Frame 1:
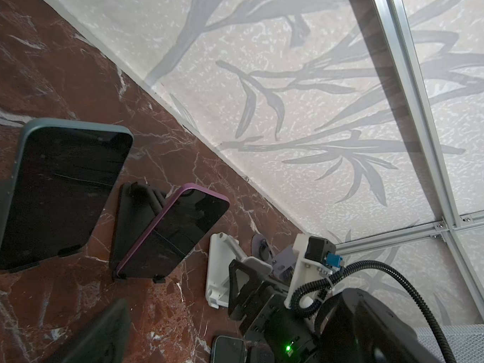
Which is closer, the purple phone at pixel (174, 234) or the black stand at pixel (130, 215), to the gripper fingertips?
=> The purple phone
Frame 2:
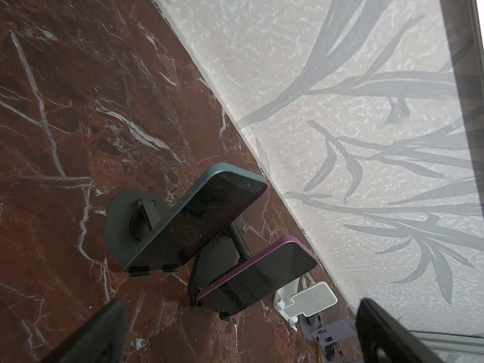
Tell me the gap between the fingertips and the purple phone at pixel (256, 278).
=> ~200 millimeters
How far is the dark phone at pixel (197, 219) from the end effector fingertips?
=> ~119 millimeters
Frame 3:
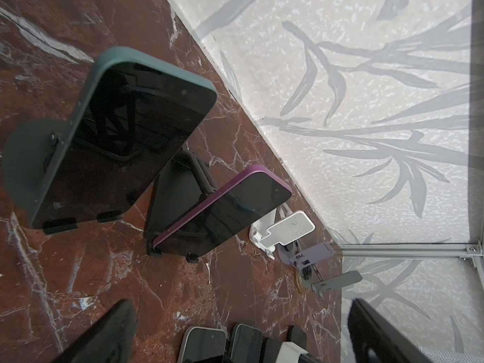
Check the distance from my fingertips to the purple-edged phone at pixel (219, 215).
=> ~143 millimeters
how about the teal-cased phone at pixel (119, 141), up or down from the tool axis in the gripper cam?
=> Up
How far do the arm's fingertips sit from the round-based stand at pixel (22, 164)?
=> ~213 millimeters
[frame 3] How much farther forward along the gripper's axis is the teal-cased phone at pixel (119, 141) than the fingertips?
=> ~70 millimeters
